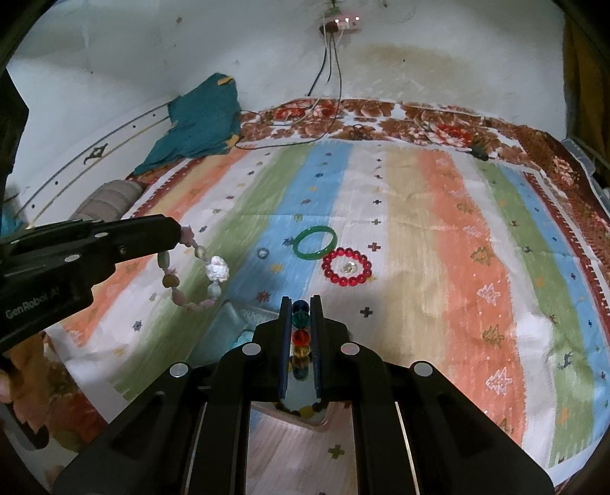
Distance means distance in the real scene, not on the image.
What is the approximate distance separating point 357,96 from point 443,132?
1.325 ft

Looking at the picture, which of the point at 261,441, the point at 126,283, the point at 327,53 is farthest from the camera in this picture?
the point at 327,53

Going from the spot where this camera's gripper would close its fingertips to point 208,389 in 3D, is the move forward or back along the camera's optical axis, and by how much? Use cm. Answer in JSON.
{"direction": "back", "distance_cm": 6.6}

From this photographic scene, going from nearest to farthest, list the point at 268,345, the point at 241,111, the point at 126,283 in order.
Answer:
the point at 268,345
the point at 126,283
the point at 241,111

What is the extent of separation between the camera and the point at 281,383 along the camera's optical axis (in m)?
0.071

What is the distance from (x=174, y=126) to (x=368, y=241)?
3.242 feet

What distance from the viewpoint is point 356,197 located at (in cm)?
45.7

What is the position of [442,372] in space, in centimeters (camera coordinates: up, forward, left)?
(-14.0, 20.5, -15.6)

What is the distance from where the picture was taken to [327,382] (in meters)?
0.067

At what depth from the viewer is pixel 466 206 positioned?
39.8 cm

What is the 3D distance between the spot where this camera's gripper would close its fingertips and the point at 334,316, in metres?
0.167

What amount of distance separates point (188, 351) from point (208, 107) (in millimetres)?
1054

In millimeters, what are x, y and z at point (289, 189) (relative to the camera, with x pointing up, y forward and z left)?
(133, 515, 33)

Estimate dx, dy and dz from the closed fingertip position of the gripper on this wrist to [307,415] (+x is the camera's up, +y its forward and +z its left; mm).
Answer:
(-133, 66, -2)

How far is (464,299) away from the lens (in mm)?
265

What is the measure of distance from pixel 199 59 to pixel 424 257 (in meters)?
1.347

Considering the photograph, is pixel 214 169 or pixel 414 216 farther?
pixel 214 169

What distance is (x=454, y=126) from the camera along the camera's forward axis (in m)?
0.650

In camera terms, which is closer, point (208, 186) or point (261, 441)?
point (261, 441)

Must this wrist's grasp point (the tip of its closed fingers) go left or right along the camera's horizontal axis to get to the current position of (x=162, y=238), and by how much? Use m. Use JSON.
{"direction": "left", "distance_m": 0.076}

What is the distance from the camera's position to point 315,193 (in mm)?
490

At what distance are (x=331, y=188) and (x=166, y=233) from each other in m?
0.423

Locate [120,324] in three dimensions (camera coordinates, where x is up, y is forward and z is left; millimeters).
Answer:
(-127, 290, 309)

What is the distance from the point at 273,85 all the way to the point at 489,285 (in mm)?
1107

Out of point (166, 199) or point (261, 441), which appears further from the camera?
point (166, 199)

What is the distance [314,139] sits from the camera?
72.4 cm

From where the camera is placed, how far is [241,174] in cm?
60.3
